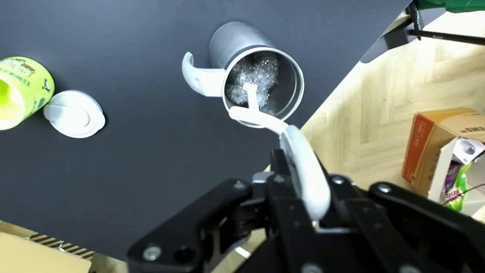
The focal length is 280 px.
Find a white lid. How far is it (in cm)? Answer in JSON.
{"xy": [73, 111], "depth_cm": 47.7}
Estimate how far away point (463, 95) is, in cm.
147.5
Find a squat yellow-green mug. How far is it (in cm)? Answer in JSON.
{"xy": [25, 78], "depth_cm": 39.9}
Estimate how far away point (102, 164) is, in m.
0.545
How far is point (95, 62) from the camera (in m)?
0.460
